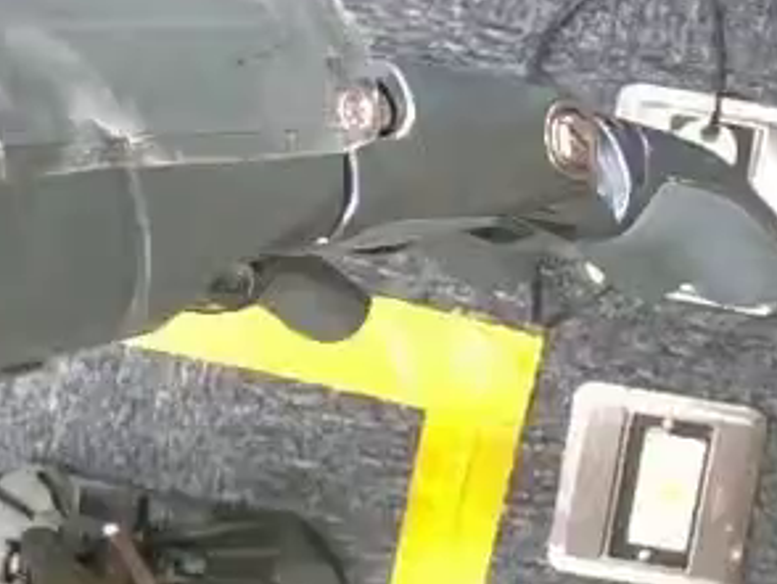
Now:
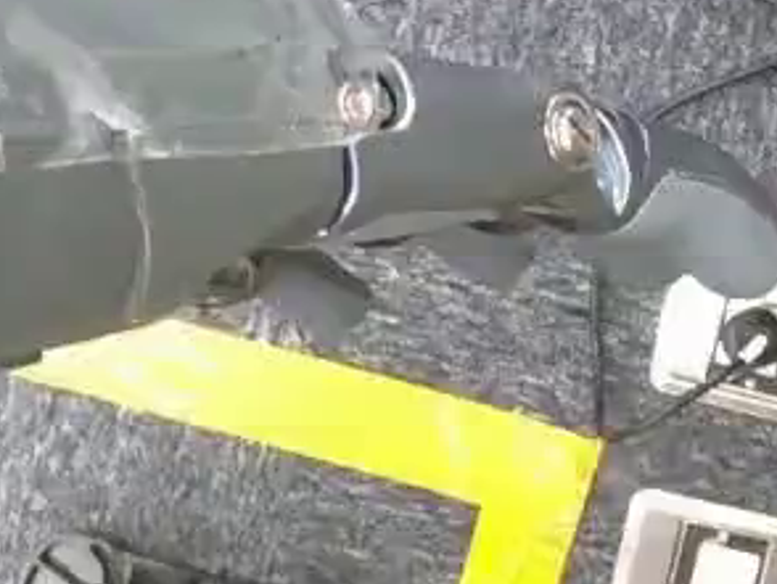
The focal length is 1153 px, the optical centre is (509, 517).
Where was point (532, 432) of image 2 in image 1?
[473, 331]
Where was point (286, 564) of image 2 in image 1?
[236, 479]
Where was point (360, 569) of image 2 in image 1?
[310, 480]
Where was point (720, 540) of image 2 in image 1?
[665, 428]
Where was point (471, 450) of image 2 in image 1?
[413, 353]
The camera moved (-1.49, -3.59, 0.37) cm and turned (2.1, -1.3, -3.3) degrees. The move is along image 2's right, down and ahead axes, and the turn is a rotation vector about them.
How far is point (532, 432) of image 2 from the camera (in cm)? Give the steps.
Same point in image 1: (473, 331)
Lens distortion: small
With the camera's turn undone = (473, 331) rotated by (-2.1, 1.3, 3.3) degrees = (509, 373)
Disparity in y = 373 − 432 = -59 px
Pixels from centre = 373 − 517 = -144 px
Depth = (focal length × move down − pixels from centre × move ahead) ÷ disparity = (1153 × (-3.59) − (-144) × 0.37) ÷ (-59) = (-4139.27 − (-53.28)) ÷ (-59) = -4085.99 ÷ (-59) = 69.3 cm
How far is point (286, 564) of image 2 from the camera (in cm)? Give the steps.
Same point in image 1: (236, 479)
Lens distortion: small
With the camera's turn undone = (236, 479) rotated by (-2.1, 1.3, 3.3) degrees = (265, 507)
Disparity in y = 507 − 564 = -57 px
Pixels from centre = 507 − 517 = -10 px
Depth = (focal length × move down − pixels from centre × move ahead) ÷ disparity = (1153 × (-3.59) − (-10) × 0.37) ÷ (-57) = (-4139.27 − (-3.7)) ÷ (-57) = -4135.57 ÷ (-57) = 72.6 cm
